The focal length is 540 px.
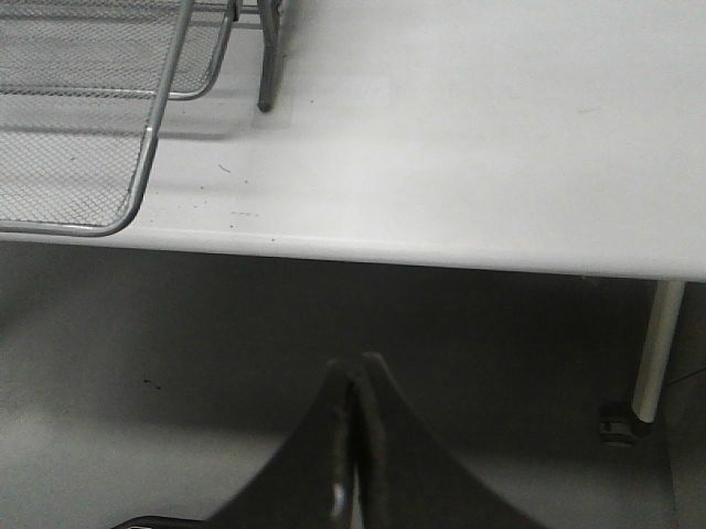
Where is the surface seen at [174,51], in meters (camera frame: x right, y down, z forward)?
(-0.099, -0.113, 0.309)

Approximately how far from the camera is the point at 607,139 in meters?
0.396

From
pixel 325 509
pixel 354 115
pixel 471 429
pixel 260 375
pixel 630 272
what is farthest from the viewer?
pixel 260 375

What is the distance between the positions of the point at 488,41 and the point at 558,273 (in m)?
0.202

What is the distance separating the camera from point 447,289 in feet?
3.657

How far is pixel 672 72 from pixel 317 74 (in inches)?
10.77

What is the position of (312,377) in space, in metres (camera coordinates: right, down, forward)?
(-0.073, 0.247, 1.070)

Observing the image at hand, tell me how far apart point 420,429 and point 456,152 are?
0.340 metres

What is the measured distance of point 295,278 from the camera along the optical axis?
45.25 inches

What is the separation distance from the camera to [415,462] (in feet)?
0.239

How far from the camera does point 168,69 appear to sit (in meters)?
0.302

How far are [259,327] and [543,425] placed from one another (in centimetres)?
57.3

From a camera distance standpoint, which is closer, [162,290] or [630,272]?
[630,272]

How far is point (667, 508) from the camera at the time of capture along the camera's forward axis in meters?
0.909

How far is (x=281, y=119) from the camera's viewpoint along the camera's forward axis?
1.387 ft

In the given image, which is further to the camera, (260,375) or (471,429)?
(260,375)

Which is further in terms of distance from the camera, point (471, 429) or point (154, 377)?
point (154, 377)

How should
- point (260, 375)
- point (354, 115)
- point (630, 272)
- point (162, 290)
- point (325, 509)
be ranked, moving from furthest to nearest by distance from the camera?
point (162, 290) > point (260, 375) > point (354, 115) > point (630, 272) > point (325, 509)

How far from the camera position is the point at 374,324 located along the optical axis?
43.26 inches

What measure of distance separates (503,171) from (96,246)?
29.6 centimetres

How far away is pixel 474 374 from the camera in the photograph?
1043 mm

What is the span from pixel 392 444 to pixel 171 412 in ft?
3.565

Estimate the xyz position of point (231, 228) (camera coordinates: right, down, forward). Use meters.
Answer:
(-0.084, -0.016, 0.385)
